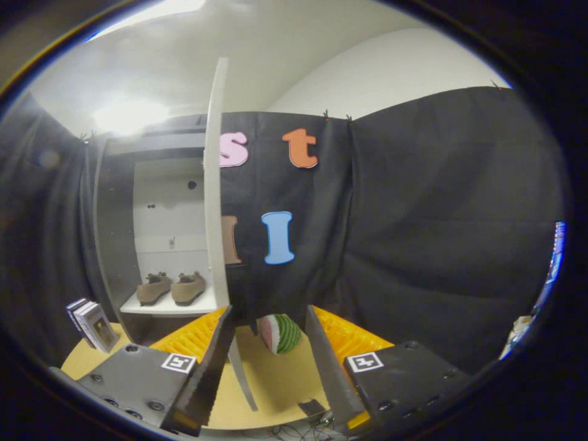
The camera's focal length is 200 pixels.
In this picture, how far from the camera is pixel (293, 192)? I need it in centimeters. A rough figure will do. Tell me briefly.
From the viewpoint of this photo, pixel (293, 192) is 106 cm away.
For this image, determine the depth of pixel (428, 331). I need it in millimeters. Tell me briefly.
From the lens, pixel (428, 331) is about 618 mm away.
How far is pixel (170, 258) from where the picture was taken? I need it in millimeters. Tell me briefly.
Pixel (170, 258) sits 689 mm from the camera.
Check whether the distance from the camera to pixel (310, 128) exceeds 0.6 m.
yep
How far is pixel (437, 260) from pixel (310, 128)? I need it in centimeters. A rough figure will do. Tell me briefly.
The 3D distance between pixel (437, 260) and pixel (310, 128) comes to 103 cm.
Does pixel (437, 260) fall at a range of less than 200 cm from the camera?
yep
